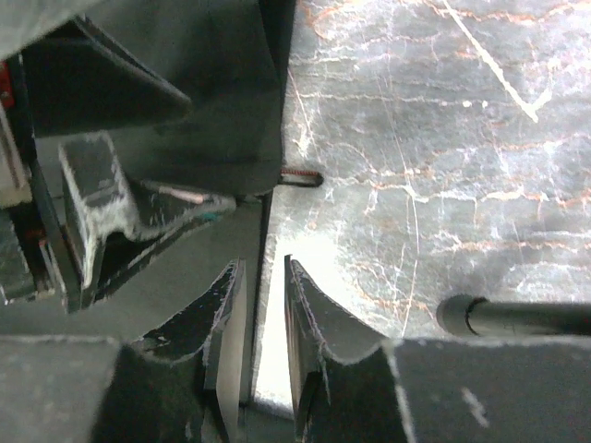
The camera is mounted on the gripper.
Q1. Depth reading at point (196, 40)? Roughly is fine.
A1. 22 centimeters

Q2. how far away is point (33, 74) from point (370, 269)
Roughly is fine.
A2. 16 centimeters

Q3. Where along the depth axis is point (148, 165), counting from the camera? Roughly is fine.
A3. 22 centimeters

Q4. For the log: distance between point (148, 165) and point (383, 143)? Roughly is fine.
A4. 13 centimeters

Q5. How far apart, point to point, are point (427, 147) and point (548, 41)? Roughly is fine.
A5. 6 centimeters

